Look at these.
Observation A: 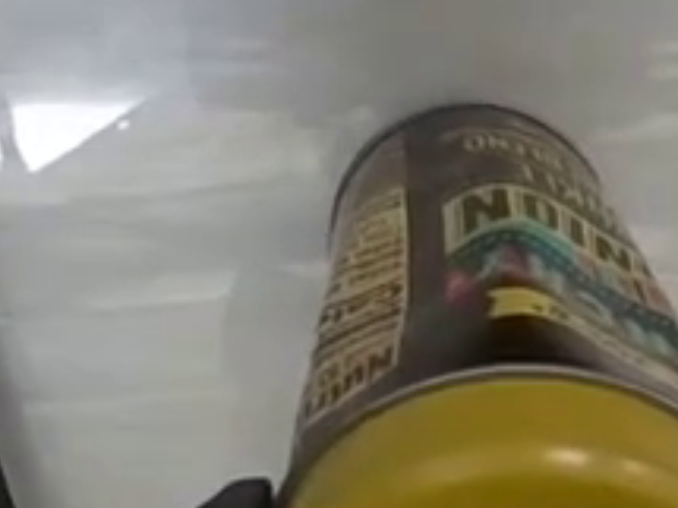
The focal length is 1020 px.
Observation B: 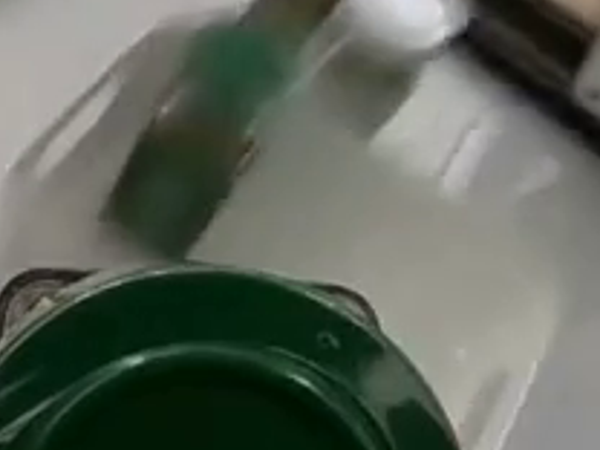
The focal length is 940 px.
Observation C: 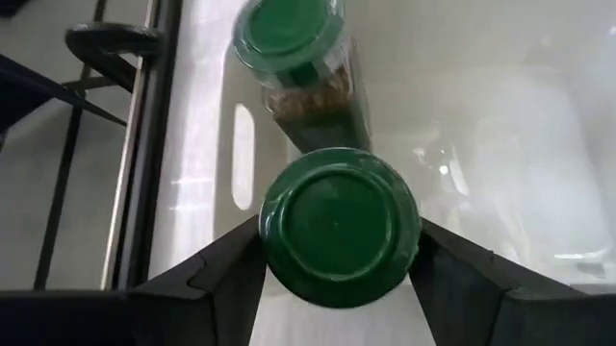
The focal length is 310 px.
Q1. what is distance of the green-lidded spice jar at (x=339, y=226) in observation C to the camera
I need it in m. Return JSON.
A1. {"result_m": 0.080}

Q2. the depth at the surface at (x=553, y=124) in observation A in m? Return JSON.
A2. {"result_m": 0.180}

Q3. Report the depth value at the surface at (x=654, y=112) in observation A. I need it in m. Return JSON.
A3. {"result_m": 0.177}

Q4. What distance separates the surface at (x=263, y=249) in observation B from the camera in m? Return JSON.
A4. {"result_m": 0.435}

